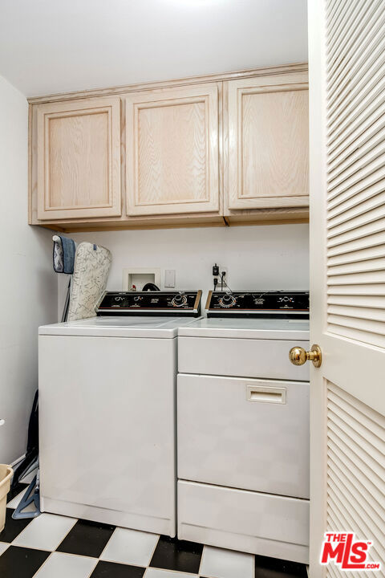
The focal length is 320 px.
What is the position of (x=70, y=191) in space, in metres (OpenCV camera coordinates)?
(-0.76, -0.61, 1.98)

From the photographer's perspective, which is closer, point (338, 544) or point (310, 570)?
point (338, 544)

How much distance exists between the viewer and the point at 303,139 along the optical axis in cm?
171

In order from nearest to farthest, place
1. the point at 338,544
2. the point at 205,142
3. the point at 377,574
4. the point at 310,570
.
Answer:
the point at 377,574 → the point at 338,544 → the point at 310,570 → the point at 205,142

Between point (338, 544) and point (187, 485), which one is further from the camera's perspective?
point (187, 485)

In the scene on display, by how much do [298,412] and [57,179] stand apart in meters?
1.88

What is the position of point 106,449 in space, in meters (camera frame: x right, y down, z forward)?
(-0.39, 0.73, 1.44)

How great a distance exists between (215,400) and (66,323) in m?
0.88

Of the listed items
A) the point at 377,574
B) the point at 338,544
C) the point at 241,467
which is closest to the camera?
the point at 377,574

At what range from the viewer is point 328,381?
0.80 m

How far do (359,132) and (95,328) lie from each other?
1256mm

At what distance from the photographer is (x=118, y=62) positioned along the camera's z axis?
5.61 feet

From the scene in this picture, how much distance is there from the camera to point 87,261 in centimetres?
191

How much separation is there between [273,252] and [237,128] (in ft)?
2.54

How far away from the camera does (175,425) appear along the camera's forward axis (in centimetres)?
139

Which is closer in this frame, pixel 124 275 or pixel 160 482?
pixel 160 482

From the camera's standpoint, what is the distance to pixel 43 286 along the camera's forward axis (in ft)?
7.24

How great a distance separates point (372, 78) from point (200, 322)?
1.23 meters

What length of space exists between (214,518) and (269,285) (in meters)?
1.30

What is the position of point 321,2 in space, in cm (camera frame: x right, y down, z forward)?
(34, -75, 83)

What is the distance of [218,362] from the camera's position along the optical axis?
1346 mm

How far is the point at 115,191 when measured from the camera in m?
1.92

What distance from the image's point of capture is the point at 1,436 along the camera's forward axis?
1.80 m
